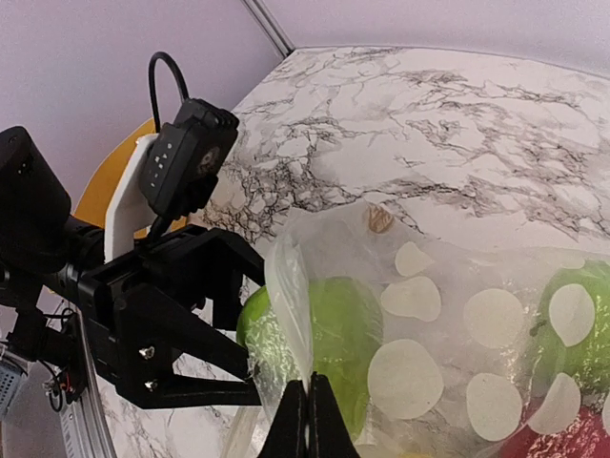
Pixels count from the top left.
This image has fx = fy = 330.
<question>At what distance from the camera does the spot at pixel (337, 78) appear in cm?</question>
<answer>48.7</answer>
<question>Range to the spot at pixel (553, 352) in cm?</question>
<answer>16.1</answer>
<question>Of the spot at pixel (145, 103) and the spot at pixel (492, 156), which is a longer way from the camera?</question>
<answer>spot at pixel (145, 103)</answer>
<question>Tell me the distance from the viewpoint to the spot at pixel (535, 46). Give it in cm.</question>
<answer>29.4</answer>
<question>How far is the spot at pixel (110, 121) located from the spot at pixel (492, 156) in cm?</question>
<answer>65.1</answer>
<question>Tell me the distance from the camera to the spot at pixel (110, 121). Give it in cm.</question>
<answer>56.5</answer>
<question>Please tell me the depth of the spot at pixel (239, 240) as seen from the camera. Give it in cm.</question>
<answer>20.0</answer>
